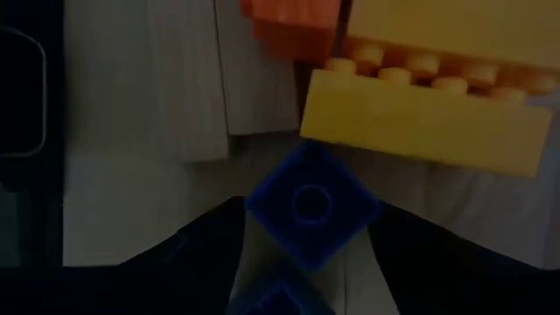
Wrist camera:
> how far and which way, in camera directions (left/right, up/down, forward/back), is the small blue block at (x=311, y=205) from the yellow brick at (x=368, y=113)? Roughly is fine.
left: 1 centimeter, down: 3 centimeters, forward: 2 centimeters
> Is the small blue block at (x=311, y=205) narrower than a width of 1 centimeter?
no
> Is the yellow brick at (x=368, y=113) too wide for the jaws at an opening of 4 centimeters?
no
